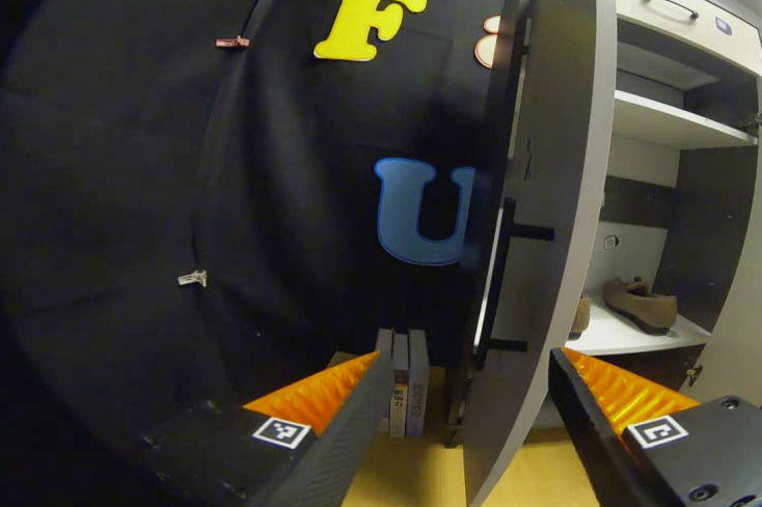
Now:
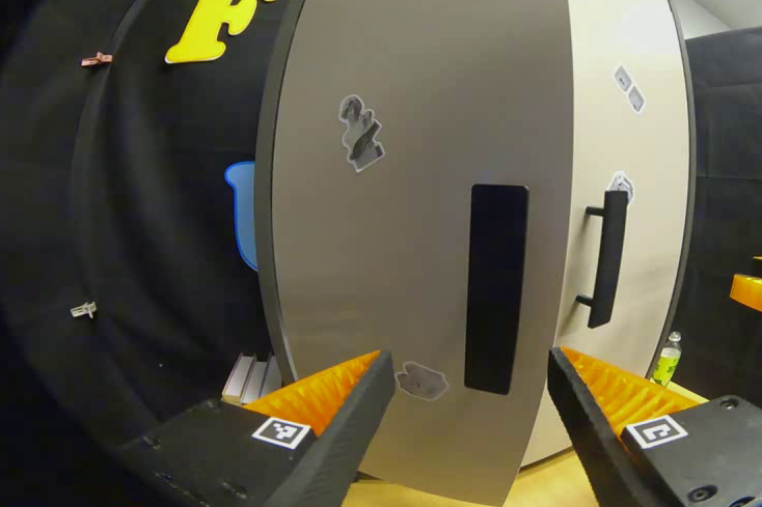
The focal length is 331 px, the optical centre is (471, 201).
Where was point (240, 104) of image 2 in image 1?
[394, 106]
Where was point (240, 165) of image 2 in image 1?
[391, 160]
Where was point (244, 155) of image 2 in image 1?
[395, 152]
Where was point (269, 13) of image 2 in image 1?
[417, 25]
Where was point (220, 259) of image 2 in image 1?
[356, 244]
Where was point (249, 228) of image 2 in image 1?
[393, 219]
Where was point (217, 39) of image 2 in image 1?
[367, 42]
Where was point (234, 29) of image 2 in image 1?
[383, 34]
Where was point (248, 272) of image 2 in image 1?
[387, 259]
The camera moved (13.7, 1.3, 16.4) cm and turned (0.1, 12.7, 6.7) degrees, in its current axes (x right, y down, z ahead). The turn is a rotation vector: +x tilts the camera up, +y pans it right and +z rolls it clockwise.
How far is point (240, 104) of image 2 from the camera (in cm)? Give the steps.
In image 1: (394, 106)
Lens distortion: too large to triangulate
Depth ≈ 66.1 cm
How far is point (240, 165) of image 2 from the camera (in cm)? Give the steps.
In image 1: (391, 160)
Lens distortion: too large to triangulate
Depth ≈ 68.0 cm
